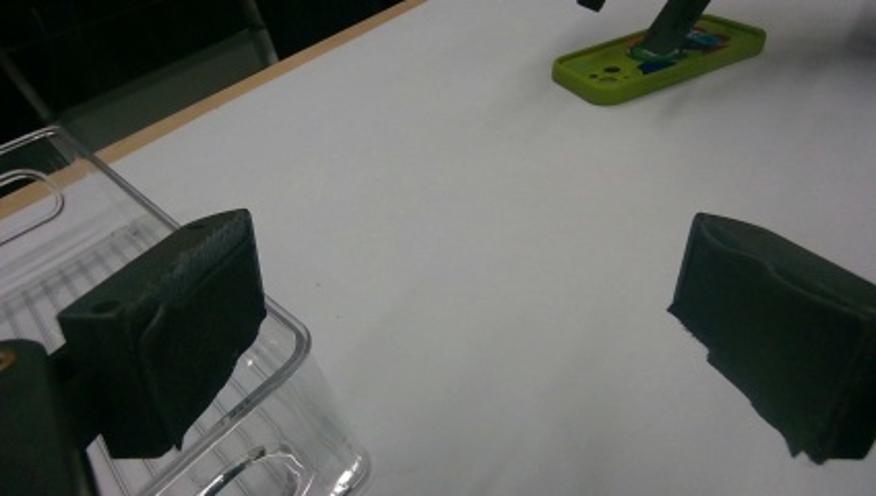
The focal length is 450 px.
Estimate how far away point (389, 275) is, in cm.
23.1
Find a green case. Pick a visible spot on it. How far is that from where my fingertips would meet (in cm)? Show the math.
Where the fingertips would meet: pixel (457, 228), depth ≈ 10.8 cm
Green case: pixel (610, 75), depth ≈ 33.4 cm
Forward = object depth - fingertip depth = 33.4 - 10.8 = 22.6 cm
Right of the fingertips ≈ 12.5 cm
Down from the fingertips ≈ -12.5 cm
Straight-line distance = √(forward² + right² + down²) = √(22.6² + 12.5² + (-12.5)²) = 28.7 cm
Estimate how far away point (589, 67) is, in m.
0.350
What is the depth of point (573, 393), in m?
0.170
